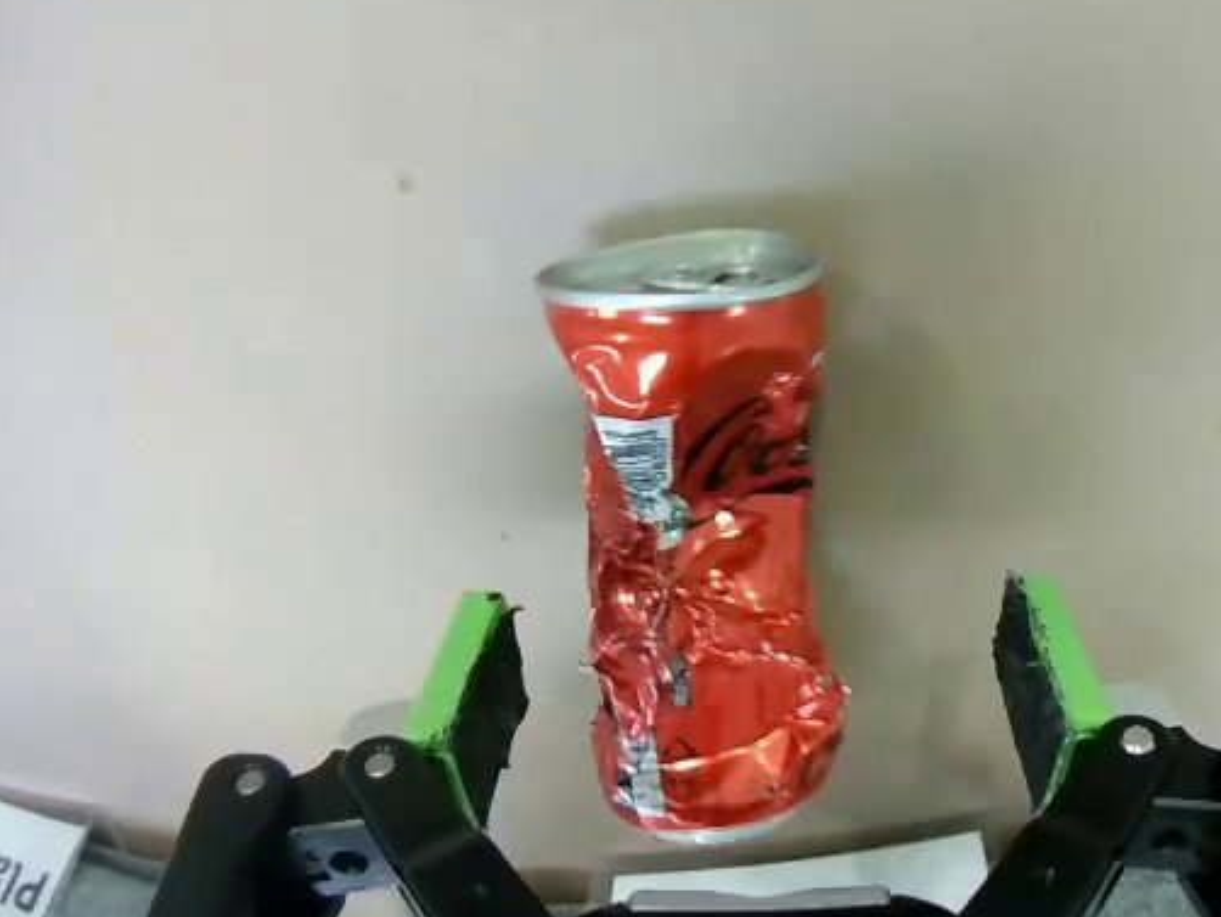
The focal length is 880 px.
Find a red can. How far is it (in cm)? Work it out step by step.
Position in the image: (691, 533)
Edges: (590, 549), (812, 522)
Size in the image = √((812 − 590)² + (549 − 522)²) = 224 px
True size ≈ 4.5 cm
Distance = focal length × true size / size in the image = 880 × 4.5 / 224 = 17.7 cm
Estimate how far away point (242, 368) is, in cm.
19.7
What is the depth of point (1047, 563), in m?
0.203
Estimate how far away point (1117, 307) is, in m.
0.183
